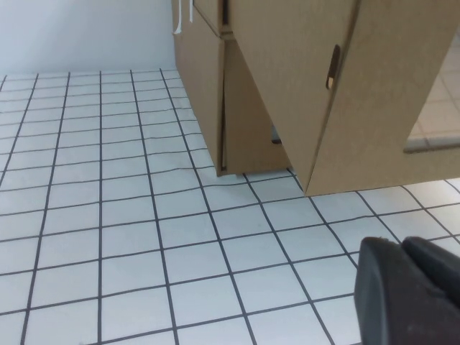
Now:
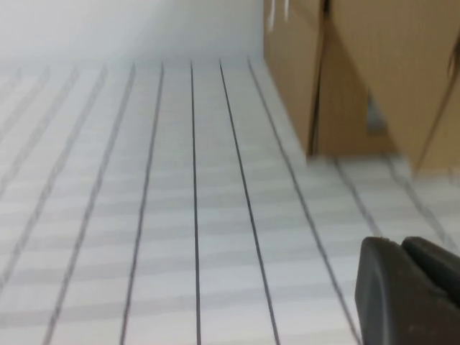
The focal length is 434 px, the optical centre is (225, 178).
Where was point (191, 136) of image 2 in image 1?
[98, 149]
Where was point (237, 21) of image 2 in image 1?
[147, 27]
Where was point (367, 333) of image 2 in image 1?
on the gripper
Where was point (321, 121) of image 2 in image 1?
[228, 134]
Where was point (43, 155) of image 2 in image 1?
out of view
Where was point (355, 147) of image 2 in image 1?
[262, 158]
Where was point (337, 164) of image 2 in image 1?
[246, 176]
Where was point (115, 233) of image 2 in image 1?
[8, 260]
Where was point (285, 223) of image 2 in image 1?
[193, 239]
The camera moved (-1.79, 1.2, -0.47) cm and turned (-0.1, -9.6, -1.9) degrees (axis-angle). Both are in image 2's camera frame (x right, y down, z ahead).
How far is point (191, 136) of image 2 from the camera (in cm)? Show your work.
In image 1: (98, 149)
Lens distortion: small
With the camera's turn undone = (98, 149) rotated by (0.1, 9.6, 1.9) degrees = (175, 146)
Shift in x = 175 − 191 = -16 px
Pixels from centre = 175 − 225 = -50 px
Depth = (focal length × move right − pixels from centre × move ahead) / shift = (434 × (-1.79) − (-50) × (-0.47)) / (-16) = (-776.86 − 23.5) / (-16) = -800.36 / (-16) = 50.0 cm
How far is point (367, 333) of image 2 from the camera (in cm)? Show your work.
In image 1: it moves with the camera, so can't triangulate
Depth ≈ 10.6 cm
